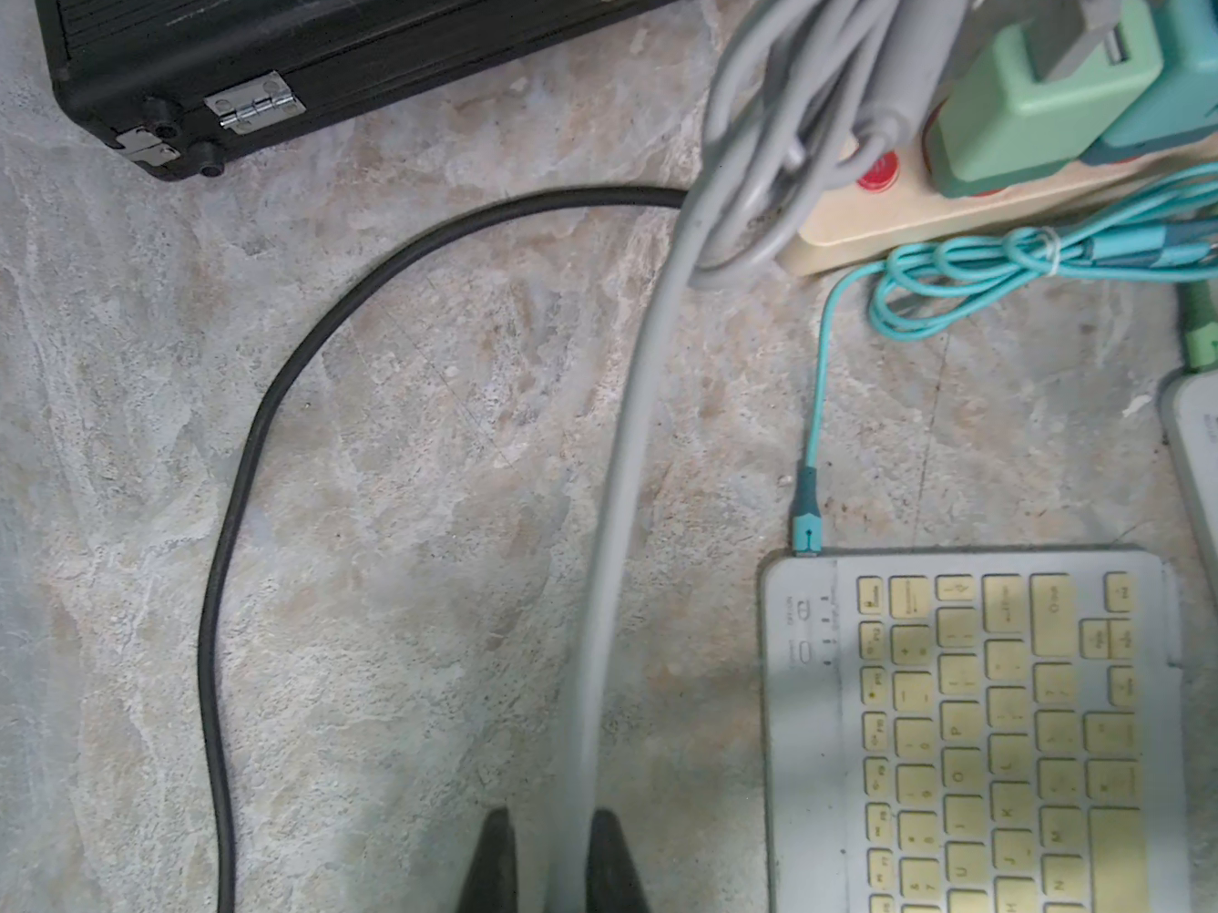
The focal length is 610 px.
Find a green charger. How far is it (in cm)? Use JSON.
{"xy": [1016, 123], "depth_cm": 17.8}
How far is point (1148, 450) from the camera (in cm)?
23.8
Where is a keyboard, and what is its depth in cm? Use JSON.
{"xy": [974, 738], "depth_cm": 24.0}
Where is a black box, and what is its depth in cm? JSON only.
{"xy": [227, 39], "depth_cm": 22.6}
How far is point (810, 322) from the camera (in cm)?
25.6
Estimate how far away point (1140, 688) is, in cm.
23.3
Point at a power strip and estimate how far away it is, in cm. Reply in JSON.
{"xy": [883, 214], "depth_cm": 22.5}
